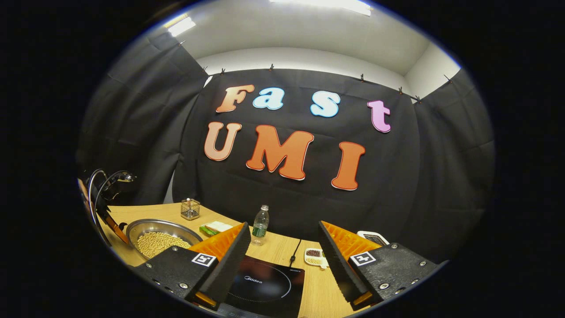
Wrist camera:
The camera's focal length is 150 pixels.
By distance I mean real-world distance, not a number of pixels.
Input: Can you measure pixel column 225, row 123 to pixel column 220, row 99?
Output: The estimated distance from pixel column 220, row 99 to pixel column 225, row 123 is 31.7 centimetres.
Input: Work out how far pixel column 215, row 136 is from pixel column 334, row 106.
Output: Pixel column 215, row 136 and pixel column 334, row 106 are 86.1 centimetres apart.
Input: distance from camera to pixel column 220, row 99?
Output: Relative to the camera, pixel column 220, row 99 sits at a depth of 100.5 centimetres.
